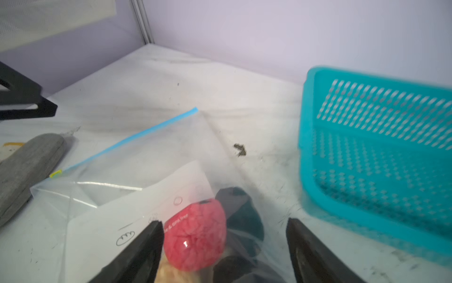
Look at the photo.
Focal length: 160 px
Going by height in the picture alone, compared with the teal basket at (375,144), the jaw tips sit lower.
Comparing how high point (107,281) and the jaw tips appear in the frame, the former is lower.
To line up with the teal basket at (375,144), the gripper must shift right.
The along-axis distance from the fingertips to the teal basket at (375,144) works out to 21.0 cm.
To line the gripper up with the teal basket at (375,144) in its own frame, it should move 30.8 cm right and 6.8 cm down.
